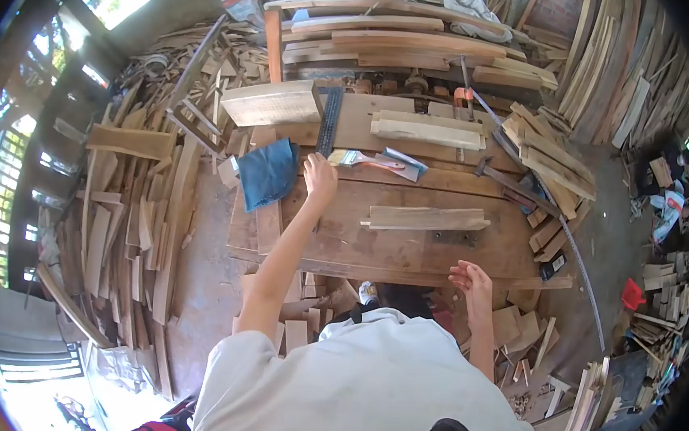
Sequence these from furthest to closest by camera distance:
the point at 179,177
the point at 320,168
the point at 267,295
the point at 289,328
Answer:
the point at 179,177 > the point at 289,328 > the point at 320,168 > the point at 267,295

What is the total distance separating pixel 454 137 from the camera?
1.911 feet

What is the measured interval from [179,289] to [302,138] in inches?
63.30

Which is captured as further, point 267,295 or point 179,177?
point 179,177

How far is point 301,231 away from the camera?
0.459 metres

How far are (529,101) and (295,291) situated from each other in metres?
1.455

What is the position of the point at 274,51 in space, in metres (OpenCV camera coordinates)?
(-0.218, -0.513, 0.633)

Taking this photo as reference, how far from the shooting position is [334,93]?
684 millimetres

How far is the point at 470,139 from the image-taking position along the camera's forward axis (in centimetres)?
58.0

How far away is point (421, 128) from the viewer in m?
0.584

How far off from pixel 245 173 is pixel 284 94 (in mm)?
227

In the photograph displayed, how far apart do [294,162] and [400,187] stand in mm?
271

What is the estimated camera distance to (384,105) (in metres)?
0.633

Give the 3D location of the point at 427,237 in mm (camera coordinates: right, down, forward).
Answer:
(196, 53, 570)

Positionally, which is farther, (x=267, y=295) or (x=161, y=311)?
(x=161, y=311)

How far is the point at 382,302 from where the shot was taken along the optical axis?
1.260m

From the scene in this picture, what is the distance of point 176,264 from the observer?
5.064ft

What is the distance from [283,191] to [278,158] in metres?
0.088

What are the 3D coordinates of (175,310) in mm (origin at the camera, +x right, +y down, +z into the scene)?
(-1293, 731, 1486)

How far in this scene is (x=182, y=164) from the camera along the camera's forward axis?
1.644 meters

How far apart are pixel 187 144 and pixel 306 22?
142.5 centimetres

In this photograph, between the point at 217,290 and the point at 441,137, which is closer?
the point at 441,137

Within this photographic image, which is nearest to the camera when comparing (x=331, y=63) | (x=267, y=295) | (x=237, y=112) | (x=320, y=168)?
(x=267, y=295)
